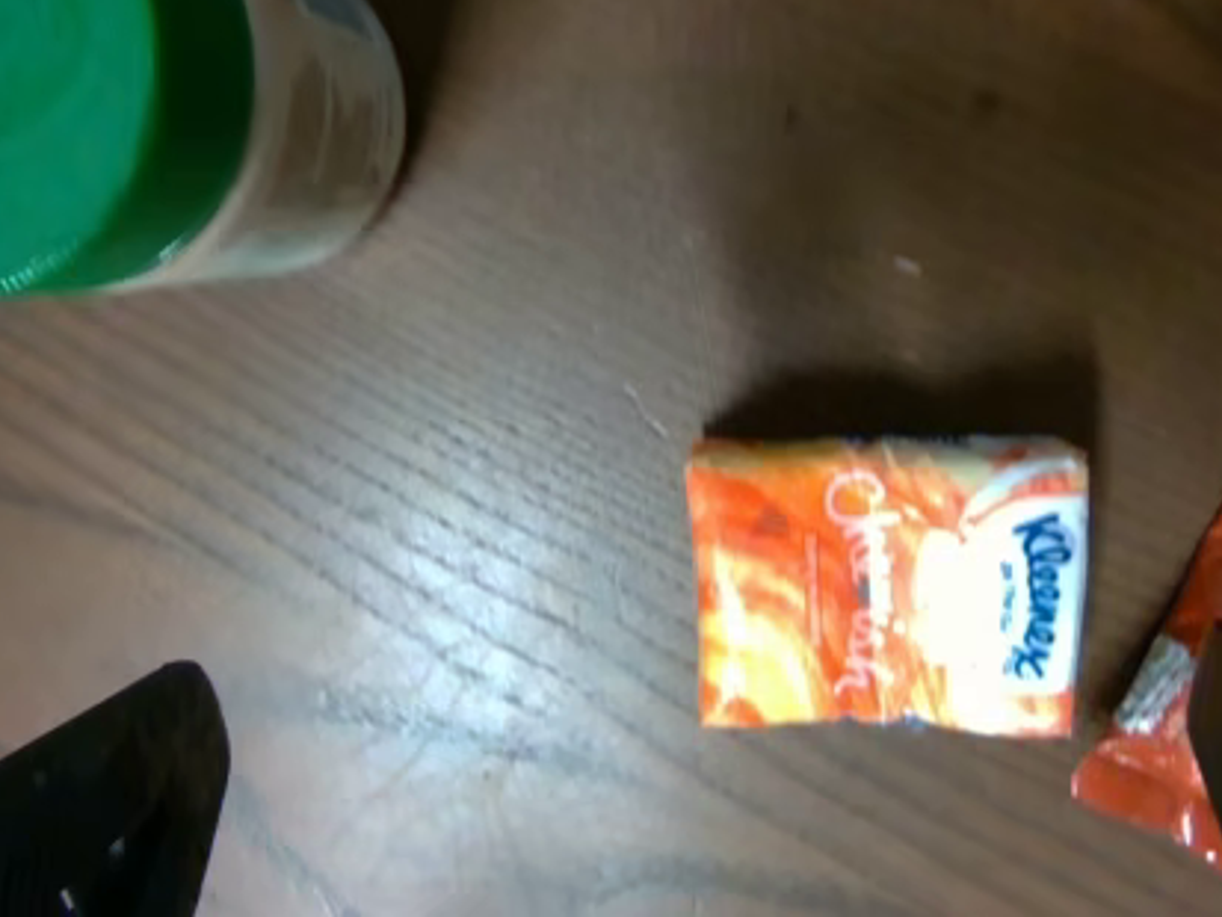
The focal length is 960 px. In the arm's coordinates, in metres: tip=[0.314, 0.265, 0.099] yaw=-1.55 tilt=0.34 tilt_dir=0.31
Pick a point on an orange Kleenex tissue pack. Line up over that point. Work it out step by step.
Orange Kleenex tissue pack: at (892, 548)
Where the gripper would land: (729, 529)
Offset right in the image ≈ 0.029 m
Offset up in the image ≈ -0.003 m
Image right, in the arm's axes = (cos(yaw), sin(yaw)) = (cos(-1.55), sin(-1.55)) = (0.021, -1.000)
Image up, in the arm's axes = (-sin(yaw), cos(yaw)) = (1.000, 0.021)
Move = offset right * image right + offset up * image up = 0.029 * (0.021, -1.000) + (-0.003) * (1.000, 0.021) = (-0.002, -0.029) m
Goal = tip + move = (0.314, 0.265) + (-0.002, -0.029) = (0.312, 0.236) m
Distance to move = sqrt((-0.002)^2 + (-0.029)^2) = 0.029 m
Already lined up (within 0.02 m)? 0.029 >= 0.02, so no
